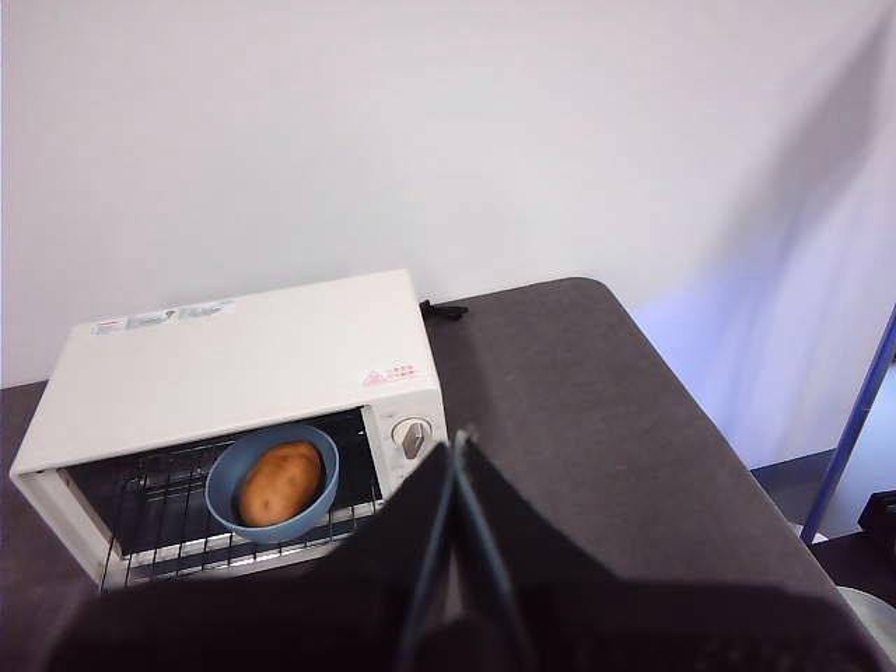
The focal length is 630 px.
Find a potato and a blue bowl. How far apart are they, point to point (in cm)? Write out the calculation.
Potato: pixel (282, 483), depth ≈ 56.7 cm
Blue bowl: pixel (234, 462), depth ≈ 59.4 cm
Difference across the image ≈ 5.4 cm
Depth difference = 59.4 − 56.7 = 2.7 cm
Straight-line distance = √(difference across the image² + depth difference²) = √(5.4² + 2.7²) = 6.0 cm
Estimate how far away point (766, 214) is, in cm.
106.6
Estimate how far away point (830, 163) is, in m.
1.026
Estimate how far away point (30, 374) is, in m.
0.917
